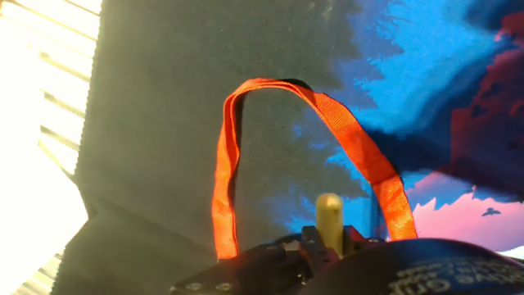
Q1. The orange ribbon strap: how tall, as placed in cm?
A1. 1.7 cm

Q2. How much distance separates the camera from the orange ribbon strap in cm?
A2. 33.8 cm

